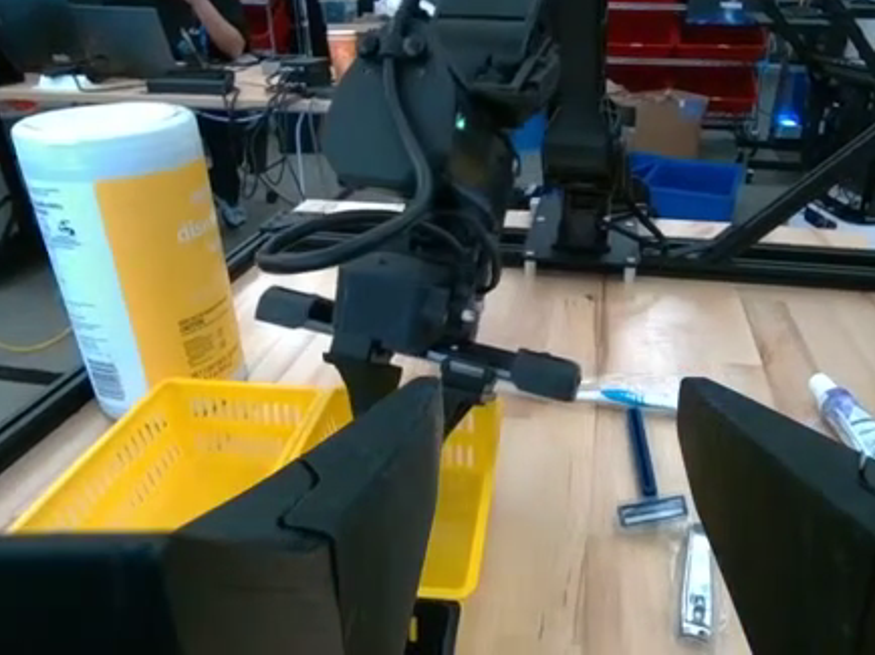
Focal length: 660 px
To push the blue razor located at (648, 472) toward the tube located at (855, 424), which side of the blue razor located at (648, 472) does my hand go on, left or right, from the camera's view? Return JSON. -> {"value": "left"}
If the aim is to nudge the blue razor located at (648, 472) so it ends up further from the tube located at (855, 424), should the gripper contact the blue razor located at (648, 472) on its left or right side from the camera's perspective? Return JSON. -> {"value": "right"}
